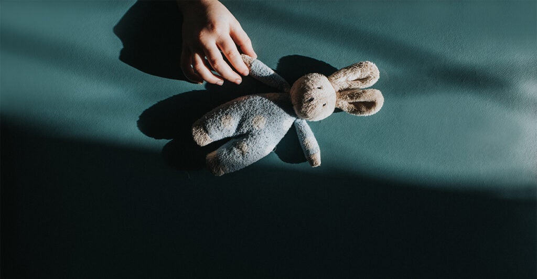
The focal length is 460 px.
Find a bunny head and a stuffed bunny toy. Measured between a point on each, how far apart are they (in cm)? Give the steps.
Bunny head: pixel (337, 92), depth ≈ 57.9 cm
Stuffed bunny toy: pixel (284, 112), depth ≈ 57.1 cm
Gap across the image ≈ 7.3 cm
Depth gap = 57.9 - 57.1 = 0.8 cm
Total distance = sqrt(gap across the image^2 + depth gap^2) = sqrt(7.3^2 + 0.8^2) = 7.3 cm
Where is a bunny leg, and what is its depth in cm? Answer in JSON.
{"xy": [239, 153], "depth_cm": 57.5}
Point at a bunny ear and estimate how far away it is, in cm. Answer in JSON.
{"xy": [355, 76], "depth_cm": 57.8}
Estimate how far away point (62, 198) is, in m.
0.615
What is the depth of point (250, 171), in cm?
61.8
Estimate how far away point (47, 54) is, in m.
0.614
